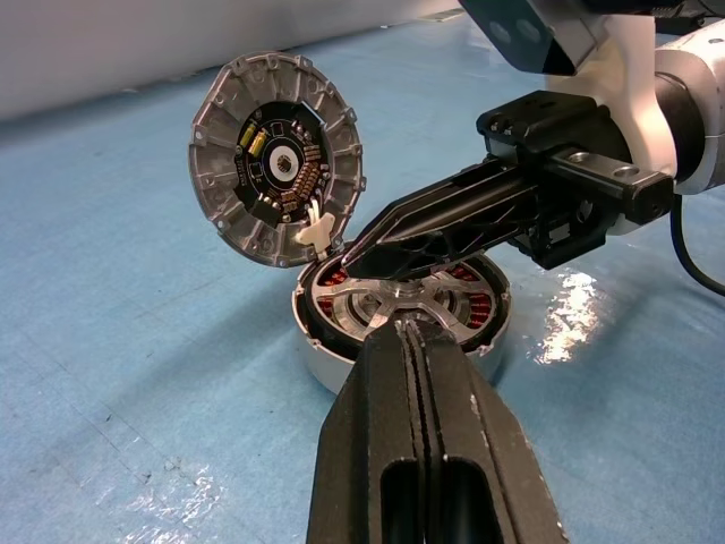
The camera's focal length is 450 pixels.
Is the spot at pixel (206, 150) further back in the scene than the spot at pixel (610, 393)? True or false?
false

From the camera's point of view, is the grey spoked rotor near (385, 303) more than 300 millimetres away? True or false?
false

In this picture, how far from the camera is the spot at pixel (324, 212)? Don't use digits.
two hundred seven millimetres

how far apart the grey spoked rotor near (385, 303) and the spot at pixel (206, 150)
Don't use digits.
ninety millimetres

